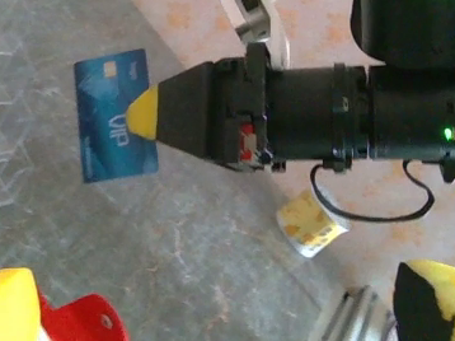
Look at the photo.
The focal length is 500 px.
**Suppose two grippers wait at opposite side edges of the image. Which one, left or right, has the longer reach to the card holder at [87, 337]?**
Right

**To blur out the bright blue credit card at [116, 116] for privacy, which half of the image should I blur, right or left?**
Left

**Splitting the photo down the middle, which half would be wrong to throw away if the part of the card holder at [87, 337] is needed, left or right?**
Left

